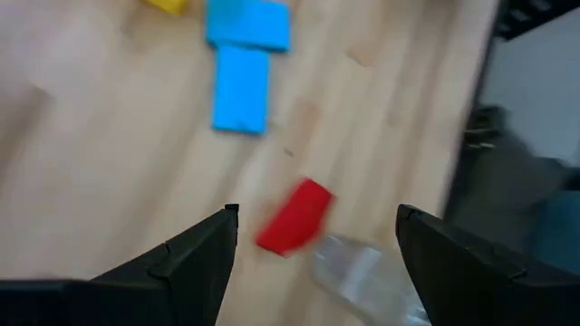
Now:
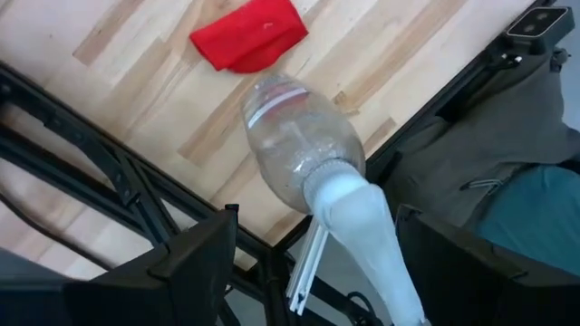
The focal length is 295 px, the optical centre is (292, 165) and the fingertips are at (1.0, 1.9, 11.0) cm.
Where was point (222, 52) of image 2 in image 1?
[282, 241]
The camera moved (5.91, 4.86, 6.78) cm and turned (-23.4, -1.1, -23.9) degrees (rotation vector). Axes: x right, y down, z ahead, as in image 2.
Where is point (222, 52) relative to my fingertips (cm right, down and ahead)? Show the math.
Match in image 1: (282, 241)
Lens distortion: small
Corrected for the turn = (282, 241) rotated by (23.4, 1.1, 23.9) degrees = (283, 113)
Shift in x = 283 - 222 = 61 px
Pixels from centre = 283 - 292 = -9 px
Depth = (focal length × move right - pixels from centre × move ahead) / shift = (295 × 5.91 - (-9) × 6.78) / 61 = (1743.45 - (-61.02)) / 61 = 1804.47 / 61 = 29.6 cm
Right of the camera = (x - centre x) × depth / focal length = (222 - 292) × 29.6 / 295 = -7.0 cm
Down from the camera = (y - centre y) × depth / focal length = (52 - 165) × 29.6 / 295 = -11.3 cm
Offset = (right, down, depth) - fingertips = (-7.0, -11.3, 29.6) - (1.0, 1.9, 11.0) = (-8.0, -13.2, 18.6) cm
Between the fingers? no
